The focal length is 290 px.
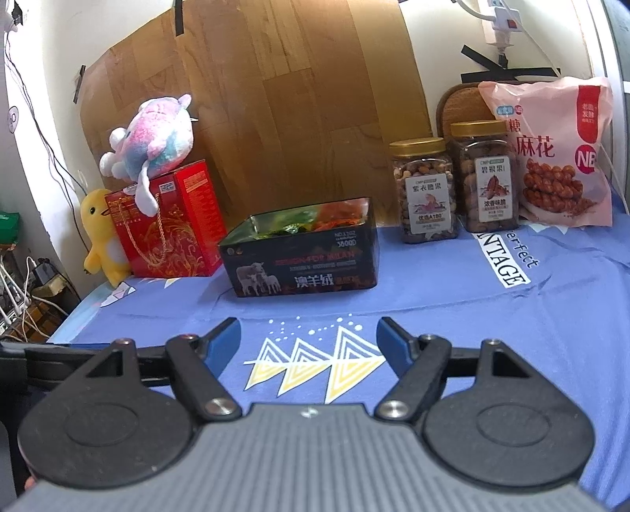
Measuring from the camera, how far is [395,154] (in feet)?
1.35

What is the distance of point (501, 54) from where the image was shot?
0.32m

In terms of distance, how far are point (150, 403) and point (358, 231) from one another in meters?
0.29

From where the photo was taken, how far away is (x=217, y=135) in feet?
1.67

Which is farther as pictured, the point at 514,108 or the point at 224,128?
the point at 224,128

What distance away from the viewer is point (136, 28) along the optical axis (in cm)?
40.4

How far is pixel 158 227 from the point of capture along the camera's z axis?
47.6 cm

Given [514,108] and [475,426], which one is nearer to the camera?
[475,426]

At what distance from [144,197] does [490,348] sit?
0.48 m

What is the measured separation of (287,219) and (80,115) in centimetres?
61.7

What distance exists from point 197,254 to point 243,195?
0.15m

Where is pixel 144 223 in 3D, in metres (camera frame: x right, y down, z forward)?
(-0.300, -0.052, 0.480)

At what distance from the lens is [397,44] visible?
373mm

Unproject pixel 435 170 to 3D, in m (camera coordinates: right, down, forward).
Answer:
(0.184, -0.117, 0.381)

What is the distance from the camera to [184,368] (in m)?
0.07

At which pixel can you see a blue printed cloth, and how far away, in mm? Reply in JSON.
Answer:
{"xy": [453, 315], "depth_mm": 263}

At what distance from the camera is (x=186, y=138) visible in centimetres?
44.5
